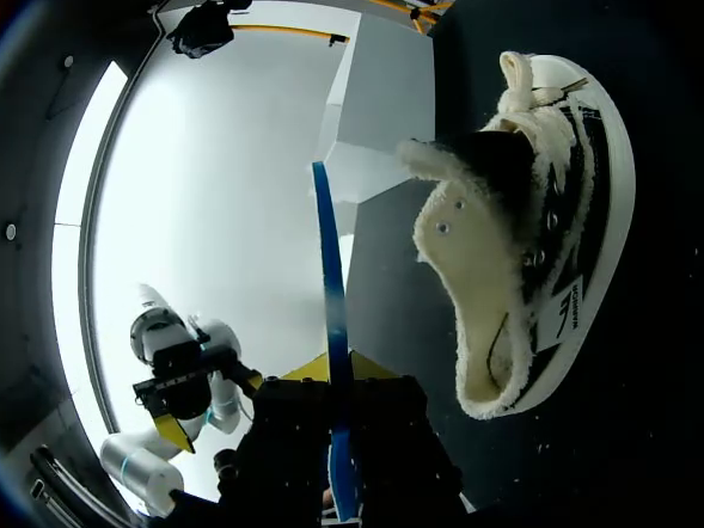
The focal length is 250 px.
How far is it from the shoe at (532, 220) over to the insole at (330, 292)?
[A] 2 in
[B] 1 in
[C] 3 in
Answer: C
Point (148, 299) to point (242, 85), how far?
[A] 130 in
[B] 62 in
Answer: B
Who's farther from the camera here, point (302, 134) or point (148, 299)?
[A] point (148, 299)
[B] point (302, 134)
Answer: B
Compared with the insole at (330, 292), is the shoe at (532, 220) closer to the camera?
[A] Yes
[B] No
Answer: A
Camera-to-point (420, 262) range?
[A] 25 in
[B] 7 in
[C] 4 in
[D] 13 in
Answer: D
